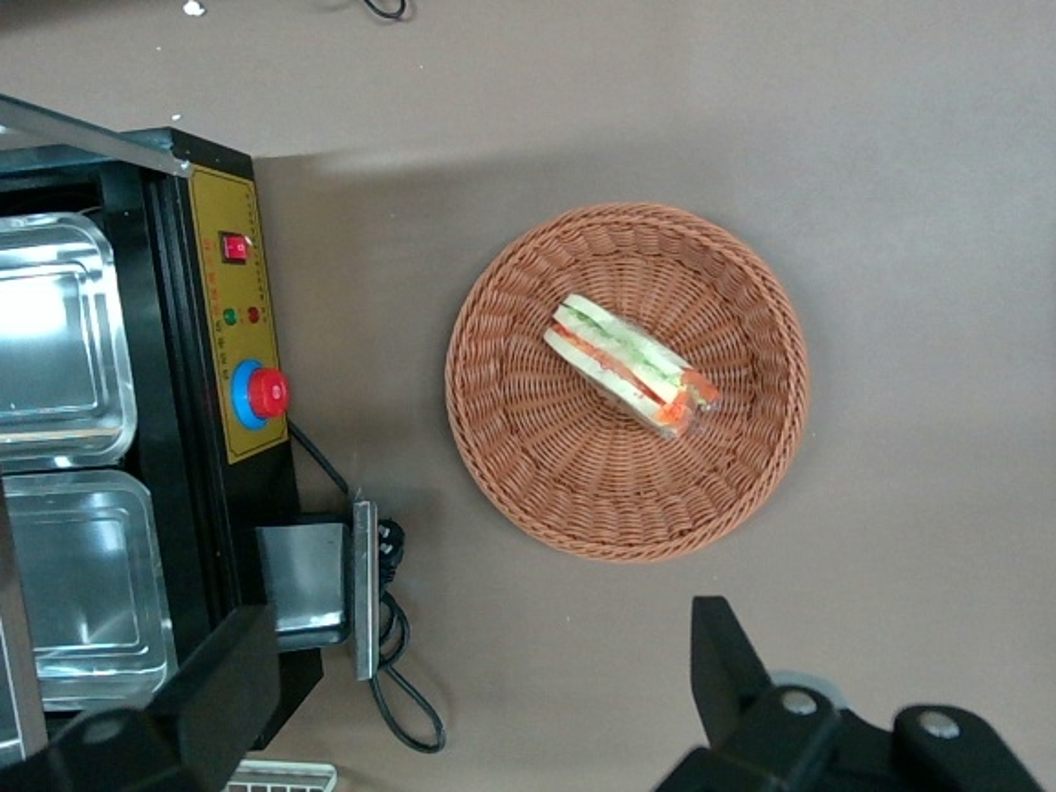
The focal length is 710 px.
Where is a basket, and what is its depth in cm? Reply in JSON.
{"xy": [522, 465], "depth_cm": 61.8}
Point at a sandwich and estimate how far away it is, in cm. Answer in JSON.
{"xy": [632, 366], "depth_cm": 51.8}
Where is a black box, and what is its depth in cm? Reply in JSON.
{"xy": [185, 390], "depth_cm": 52.3}
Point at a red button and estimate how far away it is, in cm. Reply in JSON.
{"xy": [269, 394], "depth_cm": 57.1}
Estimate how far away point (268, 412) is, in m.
0.57
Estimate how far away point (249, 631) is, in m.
0.13
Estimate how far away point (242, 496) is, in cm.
56.0
